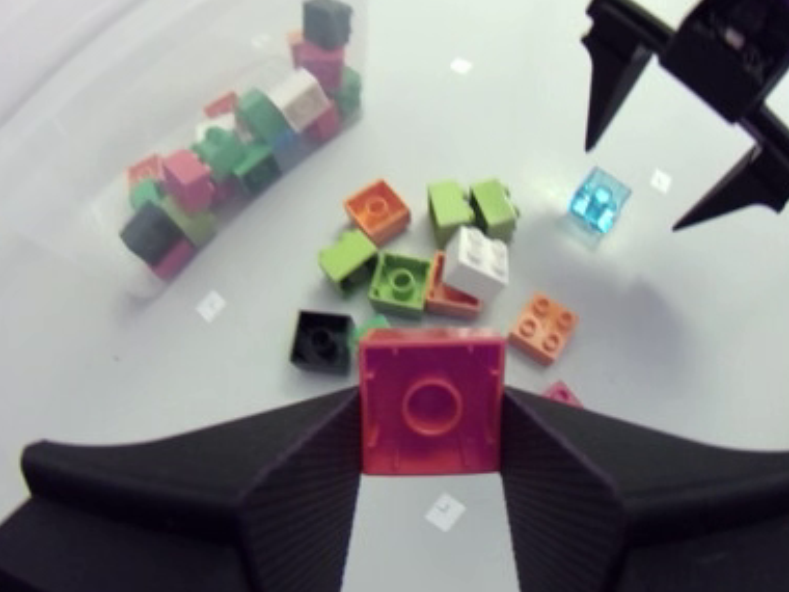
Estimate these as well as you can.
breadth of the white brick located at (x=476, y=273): 3.7 centimeters.
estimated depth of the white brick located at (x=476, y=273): 25.4 centimeters.
